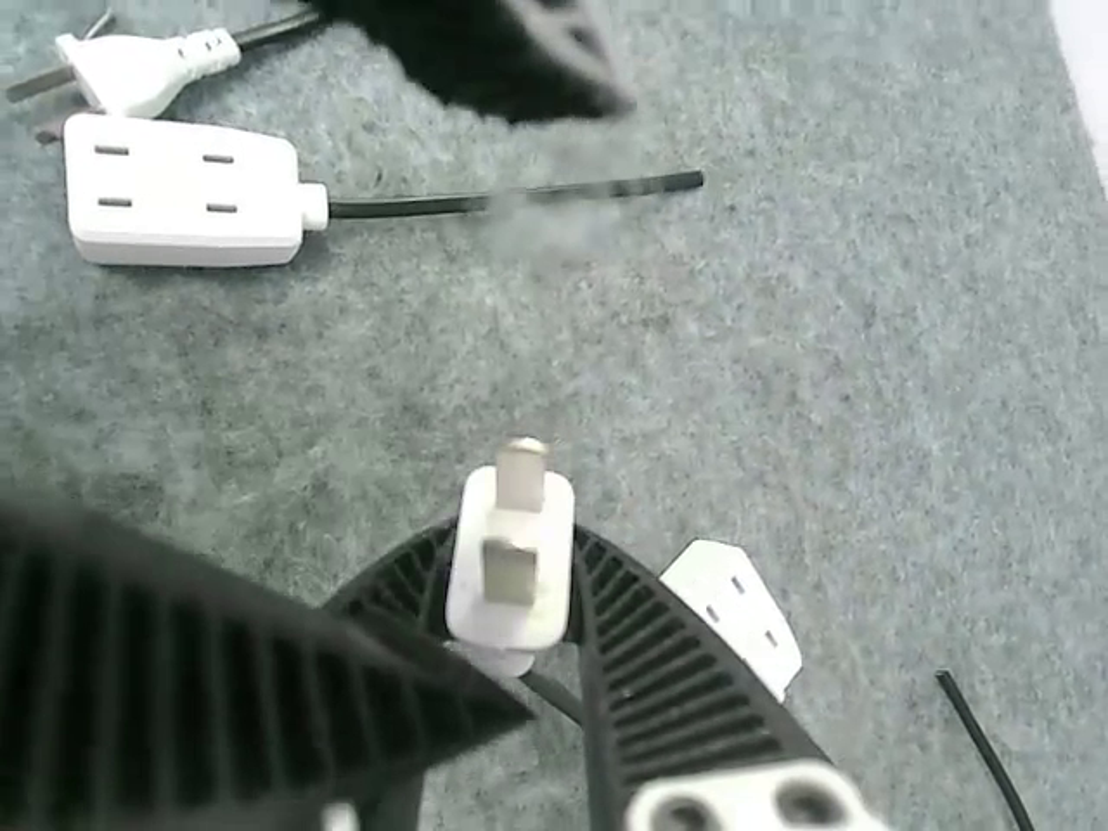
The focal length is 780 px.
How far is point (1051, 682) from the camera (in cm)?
31.6
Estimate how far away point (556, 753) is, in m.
0.222
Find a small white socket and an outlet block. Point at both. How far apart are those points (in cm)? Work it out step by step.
Small white socket: pixel (736, 610), depth ≈ 22.8 cm
Outlet block: pixel (175, 193), depth ≈ 18.0 cm
Offset in the image plane ≈ 17.6 cm
Depth offset = 22.8 − 18.0 = 4.8 cm
Total distance = √(offset in the image plane² + depth offset²) = √(17.6² + 4.8²) = 18.2 cm
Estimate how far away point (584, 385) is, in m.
0.242
